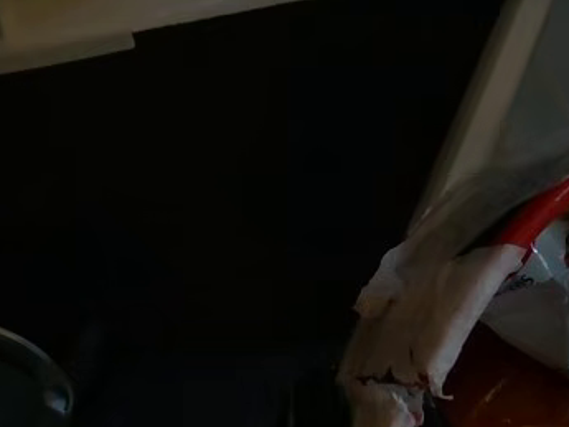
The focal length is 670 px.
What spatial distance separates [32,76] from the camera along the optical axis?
0.67 metres

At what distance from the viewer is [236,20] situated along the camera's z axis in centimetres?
73.1

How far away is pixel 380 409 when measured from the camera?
0.07 m

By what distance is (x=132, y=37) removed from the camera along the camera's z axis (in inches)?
27.57

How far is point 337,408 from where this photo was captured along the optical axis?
0.08 m

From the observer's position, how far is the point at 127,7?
700 millimetres

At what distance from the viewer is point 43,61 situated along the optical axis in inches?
26.63

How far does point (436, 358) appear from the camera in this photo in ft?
0.25

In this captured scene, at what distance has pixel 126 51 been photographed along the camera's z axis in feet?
2.29

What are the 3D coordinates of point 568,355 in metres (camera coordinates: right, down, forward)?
(0.051, 0.026, 0.119)
